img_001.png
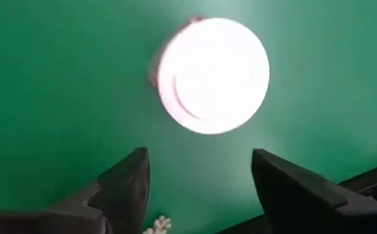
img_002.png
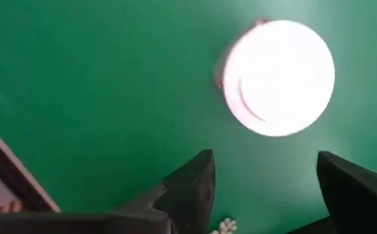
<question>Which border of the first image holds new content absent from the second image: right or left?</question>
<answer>right</answer>
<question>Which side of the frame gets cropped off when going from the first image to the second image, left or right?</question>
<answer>right</answer>
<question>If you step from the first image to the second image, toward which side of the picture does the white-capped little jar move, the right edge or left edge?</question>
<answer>right edge</answer>
